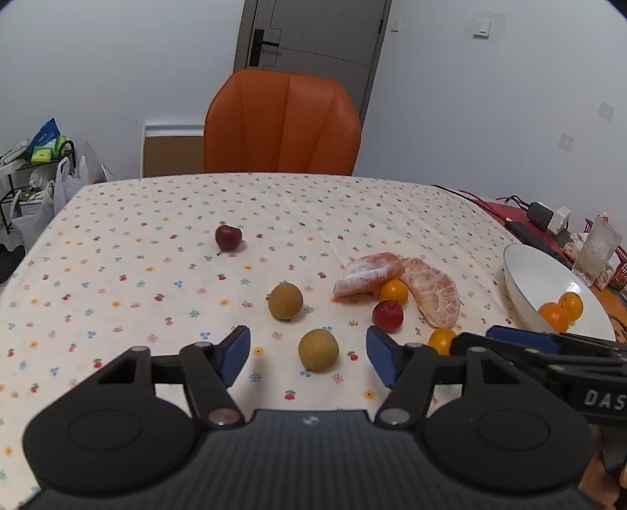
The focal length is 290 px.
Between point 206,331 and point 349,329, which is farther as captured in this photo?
point 349,329

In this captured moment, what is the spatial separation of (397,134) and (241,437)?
67.13 inches

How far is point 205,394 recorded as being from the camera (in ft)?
0.220

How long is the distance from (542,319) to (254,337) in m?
0.255

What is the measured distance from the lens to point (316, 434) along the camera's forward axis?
0.175 feet

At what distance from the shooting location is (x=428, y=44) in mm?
1105

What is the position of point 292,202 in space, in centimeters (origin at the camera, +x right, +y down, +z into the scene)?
(-2.3, -7.7, 37.1)

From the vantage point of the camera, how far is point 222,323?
0.655ft

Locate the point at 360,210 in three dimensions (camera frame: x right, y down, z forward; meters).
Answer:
(0.069, -0.071, 0.392)

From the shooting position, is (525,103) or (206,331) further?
(525,103)

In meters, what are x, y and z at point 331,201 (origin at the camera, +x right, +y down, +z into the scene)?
(0.030, -0.083, 0.397)

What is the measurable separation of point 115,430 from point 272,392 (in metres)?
0.129

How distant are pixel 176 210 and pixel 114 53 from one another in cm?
162.5

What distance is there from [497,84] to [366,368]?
47.87 inches

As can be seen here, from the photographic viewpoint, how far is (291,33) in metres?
1.306

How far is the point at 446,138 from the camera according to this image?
1.147m

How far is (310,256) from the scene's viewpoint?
0.284m

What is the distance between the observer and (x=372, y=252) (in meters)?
0.309

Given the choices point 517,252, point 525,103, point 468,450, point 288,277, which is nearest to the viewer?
point 468,450

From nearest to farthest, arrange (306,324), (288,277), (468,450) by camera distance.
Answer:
1. (468,450)
2. (306,324)
3. (288,277)

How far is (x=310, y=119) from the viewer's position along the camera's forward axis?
33.49 inches

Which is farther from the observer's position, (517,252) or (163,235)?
(517,252)

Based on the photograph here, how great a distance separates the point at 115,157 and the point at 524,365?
1.970 metres
